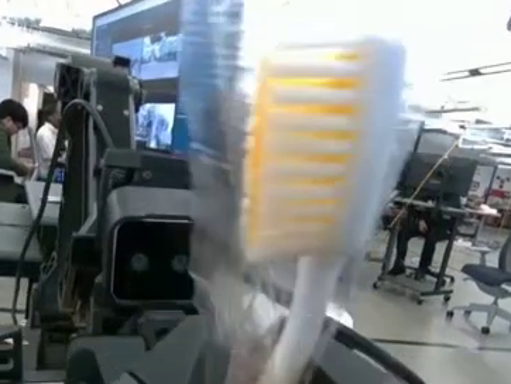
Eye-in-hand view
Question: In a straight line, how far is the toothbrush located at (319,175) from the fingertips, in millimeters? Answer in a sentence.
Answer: I estimate 51 mm.

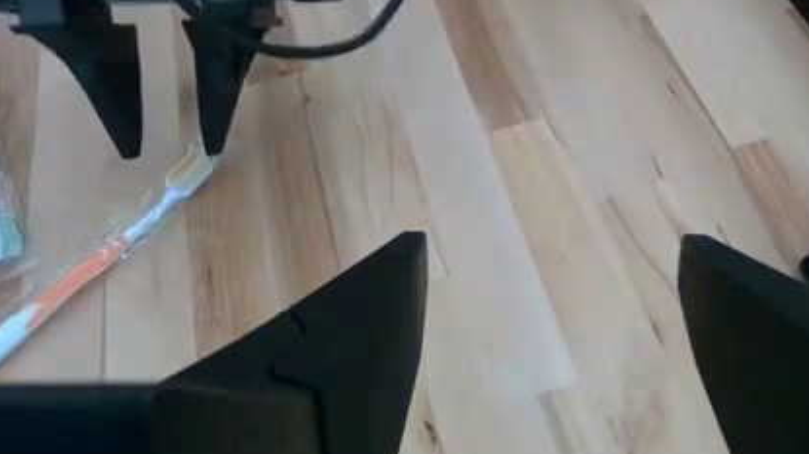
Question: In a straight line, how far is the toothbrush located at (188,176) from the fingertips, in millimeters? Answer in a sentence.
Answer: I estimate 314 mm.

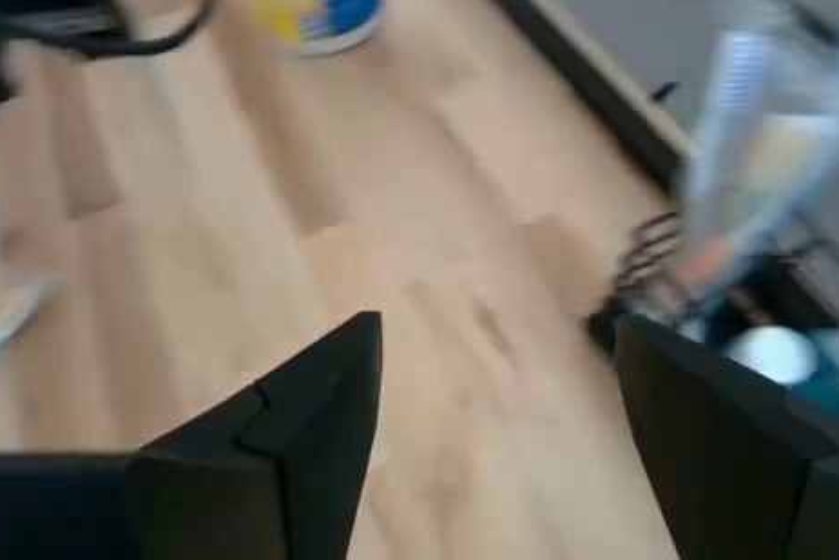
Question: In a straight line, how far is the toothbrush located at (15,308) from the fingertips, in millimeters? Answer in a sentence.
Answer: I estimate 359 mm.

